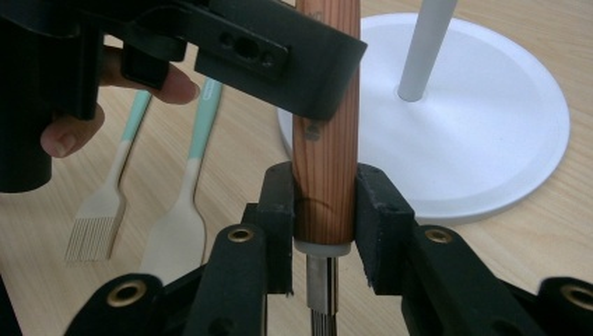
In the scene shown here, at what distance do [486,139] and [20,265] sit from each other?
32.9 centimetres

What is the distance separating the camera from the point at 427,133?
0.703 feet

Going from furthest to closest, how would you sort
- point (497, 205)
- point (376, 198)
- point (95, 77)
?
point (497, 205) → point (95, 77) → point (376, 198)

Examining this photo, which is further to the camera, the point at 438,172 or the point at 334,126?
the point at 438,172

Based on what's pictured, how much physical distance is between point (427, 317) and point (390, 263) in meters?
0.013

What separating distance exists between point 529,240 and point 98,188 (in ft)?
0.974

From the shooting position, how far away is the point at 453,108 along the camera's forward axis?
0.223 meters

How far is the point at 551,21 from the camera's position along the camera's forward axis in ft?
0.908

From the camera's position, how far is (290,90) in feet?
0.260

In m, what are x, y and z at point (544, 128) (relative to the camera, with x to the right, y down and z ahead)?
(0.169, -0.027, 0.205)

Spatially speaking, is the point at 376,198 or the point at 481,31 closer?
the point at 376,198

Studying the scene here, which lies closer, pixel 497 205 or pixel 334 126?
pixel 334 126

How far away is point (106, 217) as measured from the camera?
0.691 feet

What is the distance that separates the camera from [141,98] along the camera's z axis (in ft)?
0.900

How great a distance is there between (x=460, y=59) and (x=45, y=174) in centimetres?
28.7

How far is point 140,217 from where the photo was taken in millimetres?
215

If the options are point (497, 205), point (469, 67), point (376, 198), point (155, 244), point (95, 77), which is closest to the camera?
point (376, 198)

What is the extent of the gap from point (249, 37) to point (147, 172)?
19.7 cm

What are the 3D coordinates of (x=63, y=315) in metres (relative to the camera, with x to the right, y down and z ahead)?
(-0.142, 0.091, 0.185)

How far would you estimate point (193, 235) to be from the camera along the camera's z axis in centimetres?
20.3

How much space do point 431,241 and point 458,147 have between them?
164 mm

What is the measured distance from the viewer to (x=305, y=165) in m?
0.081

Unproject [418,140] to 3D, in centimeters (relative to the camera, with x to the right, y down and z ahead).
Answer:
(8.6, -1.9, 21.2)
